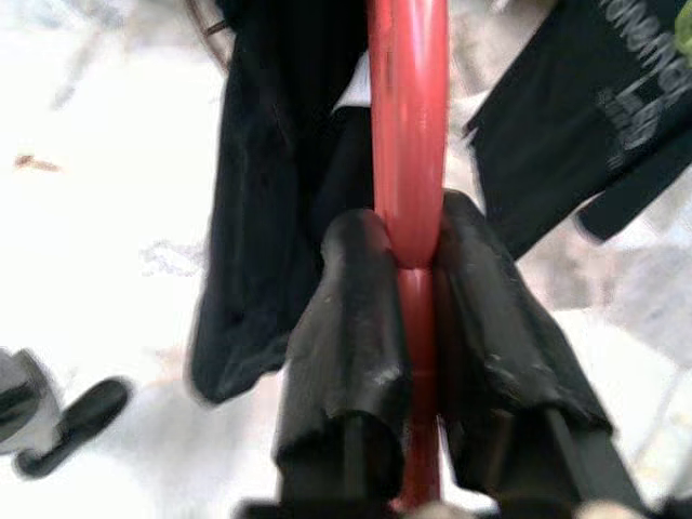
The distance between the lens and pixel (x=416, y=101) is 0.066 metres.
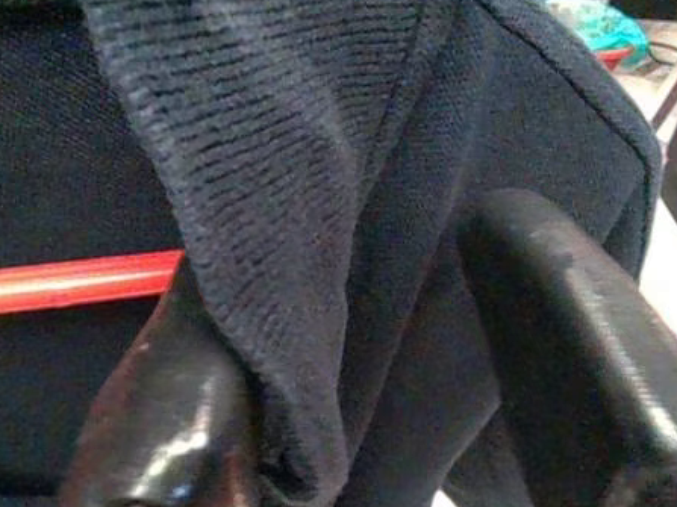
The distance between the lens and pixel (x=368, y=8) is 0.083 metres.
